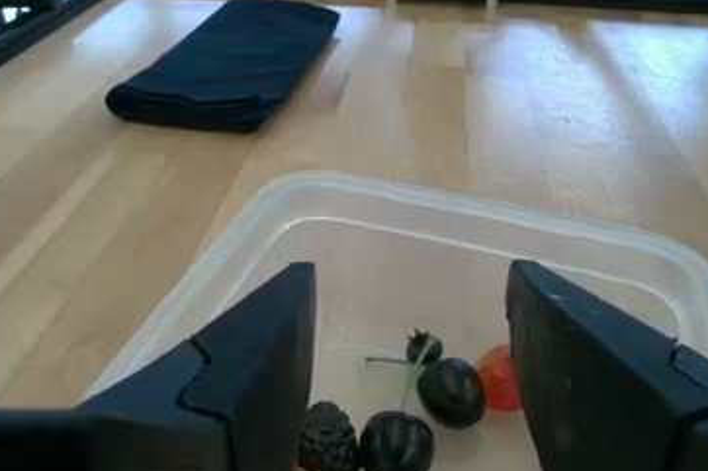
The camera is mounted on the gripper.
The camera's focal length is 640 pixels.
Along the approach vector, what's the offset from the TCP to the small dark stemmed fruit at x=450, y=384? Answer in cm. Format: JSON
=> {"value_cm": 10.2}
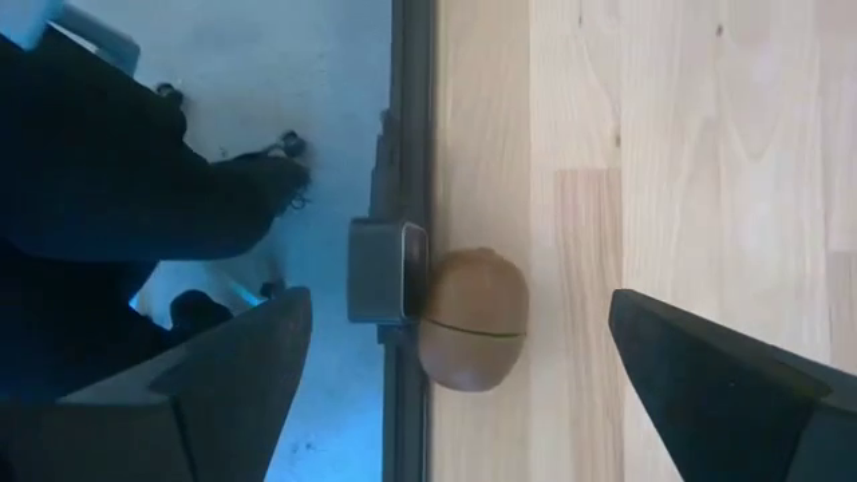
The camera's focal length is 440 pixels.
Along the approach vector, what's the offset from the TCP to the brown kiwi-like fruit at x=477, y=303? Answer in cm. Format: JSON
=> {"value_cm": 6.7}
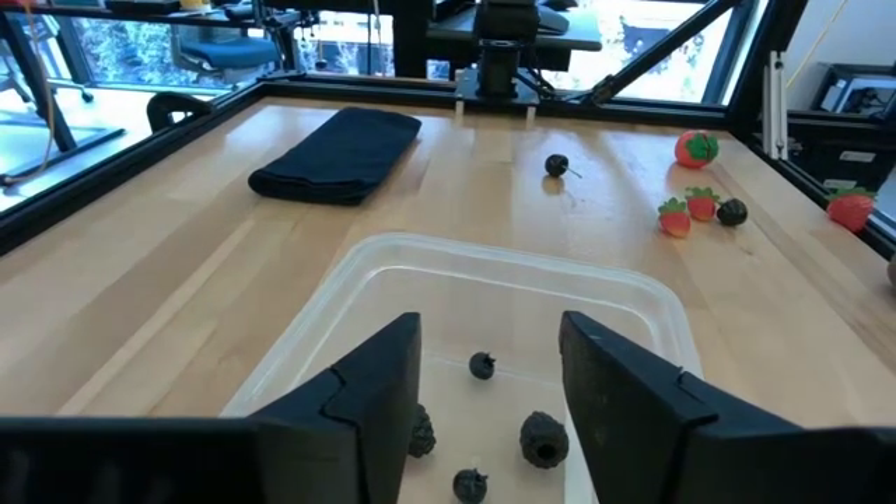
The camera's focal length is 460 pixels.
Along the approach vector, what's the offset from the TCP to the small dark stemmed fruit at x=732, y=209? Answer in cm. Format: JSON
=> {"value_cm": 33.5}
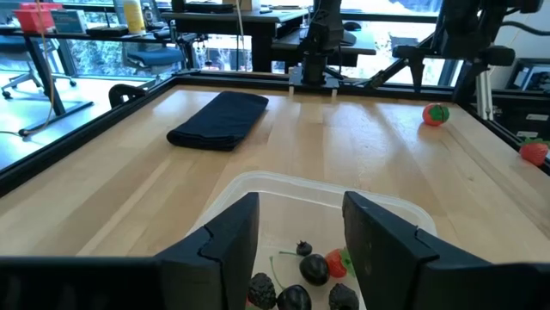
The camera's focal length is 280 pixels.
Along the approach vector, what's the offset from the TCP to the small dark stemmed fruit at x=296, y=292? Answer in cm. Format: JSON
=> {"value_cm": 7.1}
